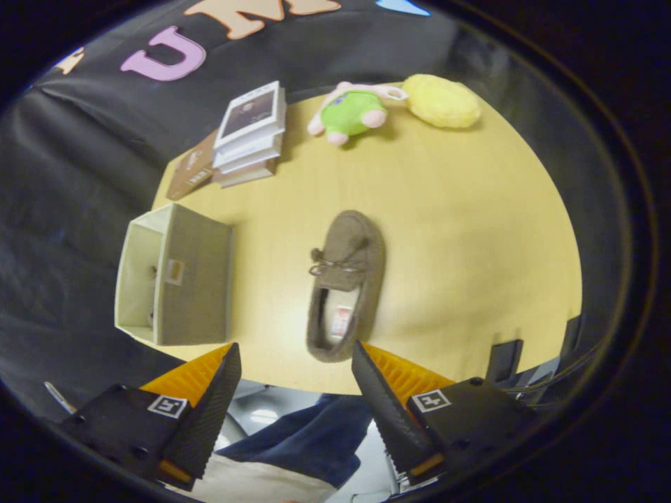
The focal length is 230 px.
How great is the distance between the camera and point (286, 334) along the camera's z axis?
35.3 centimetres

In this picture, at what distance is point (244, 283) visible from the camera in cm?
41.0

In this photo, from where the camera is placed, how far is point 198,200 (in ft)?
1.791

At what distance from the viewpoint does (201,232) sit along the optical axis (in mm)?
367

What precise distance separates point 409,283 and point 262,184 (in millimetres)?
386

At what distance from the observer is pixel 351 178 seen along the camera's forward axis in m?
0.409

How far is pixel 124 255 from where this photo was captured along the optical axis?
0.339m

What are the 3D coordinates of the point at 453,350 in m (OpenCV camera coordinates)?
(0.178, 0.157, 0.270)

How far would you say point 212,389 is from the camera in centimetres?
7.3

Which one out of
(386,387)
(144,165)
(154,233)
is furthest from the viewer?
(144,165)

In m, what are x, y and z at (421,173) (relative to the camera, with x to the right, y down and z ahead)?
(0.157, -0.157, 0.366)

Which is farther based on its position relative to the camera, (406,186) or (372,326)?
(406,186)

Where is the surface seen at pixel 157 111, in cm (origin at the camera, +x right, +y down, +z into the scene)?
(-69.1, -70.0, 55.0)

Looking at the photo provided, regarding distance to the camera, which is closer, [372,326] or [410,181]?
[372,326]

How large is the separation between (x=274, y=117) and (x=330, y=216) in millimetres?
263

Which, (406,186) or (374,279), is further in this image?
(406,186)

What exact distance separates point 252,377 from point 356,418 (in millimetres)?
375

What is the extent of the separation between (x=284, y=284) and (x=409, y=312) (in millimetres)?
212

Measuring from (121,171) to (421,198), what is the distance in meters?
1.139

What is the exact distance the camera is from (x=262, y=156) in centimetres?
43.1

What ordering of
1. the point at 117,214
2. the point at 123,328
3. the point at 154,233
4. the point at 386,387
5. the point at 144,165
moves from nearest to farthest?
the point at 386,387, the point at 123,328, the point at 154,233, the point at 117,214, the point at 144,165

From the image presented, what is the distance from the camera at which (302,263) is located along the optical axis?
38.5cm

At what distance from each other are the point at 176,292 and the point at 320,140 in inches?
18.17
